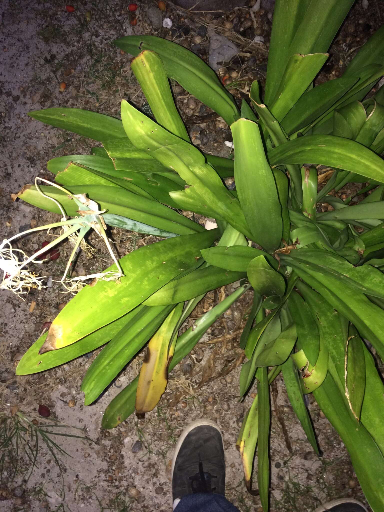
(1) Confirm or deny: the grey sneaker seen at (198, 461) is wider than 240mm.
Solution: No.
(2) Can you estimate how wide the shoe sole seen at (187, 432) actually is (millimetres)?
Solution: 91
(3) Give me the depth of the shoelace seen at (202, 481). (Unit: millimetres)
Solution: 878
(4) width of the grey rock seen at (220, 50) (millimetres)?
Solution: 75
